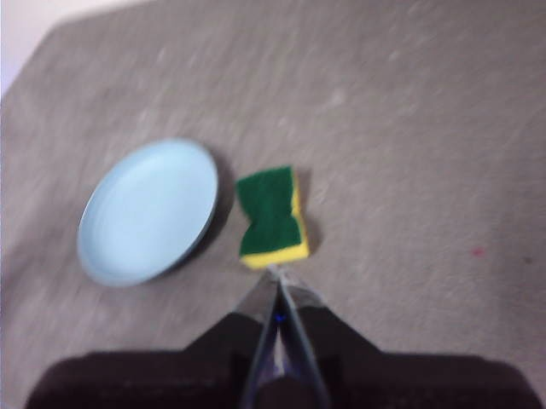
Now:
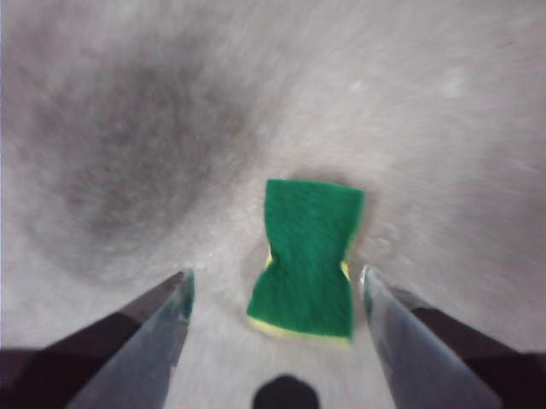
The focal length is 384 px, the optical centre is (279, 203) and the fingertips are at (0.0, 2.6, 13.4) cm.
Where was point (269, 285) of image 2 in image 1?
[248, 234]
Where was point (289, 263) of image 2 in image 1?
[256, 217]
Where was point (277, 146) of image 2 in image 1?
[243, 171]
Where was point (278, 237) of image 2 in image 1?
[248, 207]
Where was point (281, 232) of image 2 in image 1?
[249, 204]
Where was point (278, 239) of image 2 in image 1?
[248, 208]
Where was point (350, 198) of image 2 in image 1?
[284, 173]
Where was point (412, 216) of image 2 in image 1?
[331, 174]
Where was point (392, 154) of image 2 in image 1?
[312, 148]
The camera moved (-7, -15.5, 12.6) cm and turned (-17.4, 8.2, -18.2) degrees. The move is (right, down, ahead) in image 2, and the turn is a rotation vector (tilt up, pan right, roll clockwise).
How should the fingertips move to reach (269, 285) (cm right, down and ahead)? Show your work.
Same point in image 1: (248, 234)
Lens distortion: small
Without the rotation = (248, 234) rotated by (17.4, -8.2, 18.2) degrees = (201, 96)
Disparity in y = 96 − 285 = -189 px
Pixels from centre = 96 − 203 = -107 px
Depth = (focal length × move down − pixels from centre × move ahead) / disparity = (384 × (-15.5) − (-107) × 12.6) / (-189) = (-5952 − (-1348.2)) / (-189) = -4603.8 / (-189) = 24.4 cm
Right of the camera = (x − centre x) × depth / focal length = (269 − 279) × 24.4 / 384 = -0.6 cm
Down from the camera = (y − centre y) × depth / focal length = (285 − 203) × 24.4 / 384 = 5.2 cm
From the fingertips = (right, down, depth) − fingertips = (-0.6, 5.2, 24.4) − (0.0, 2.6, 13.4) = (-0.6, 2.6, 11.0) cm
Is that point where the fingertips would close? no
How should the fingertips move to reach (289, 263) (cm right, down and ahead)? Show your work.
Same point in image 1: (256, 217)
Lens distortion: small
Without the rotation = (256, 217) rotated by (17.4, -8.2, 18.2) degrees = (214, 81)
Disparity in y = 81 − 263 = -182 px
Pixels from centre = 81 − 203 = -122 px
Depth = (focal length × move down − pixels from centre × move ahead) / disparity = (384 × (-15.5) − (-122) × 12.6) / (-182) = (-5952 − (-1537.2)) / (-182) = -4414.8 / (-182) = 24.3 cm
Right of the camera = (x − centre x) × depth / focal length = (289 − 279) × 24.3 / 384 = 0.6 cm
Down from the camera = (y − centre y) × depth / focal length = (263 − 203) × 24.3 / 384 = 3.8 cm
From the fingertips = (right, down, depth) − fingertips = (0.6, 3.8, 24.3) − (0.0, 2.6, 13.4) = (0.6, 1.2, 10.9) cm
Is that point where the fingertips would close? no
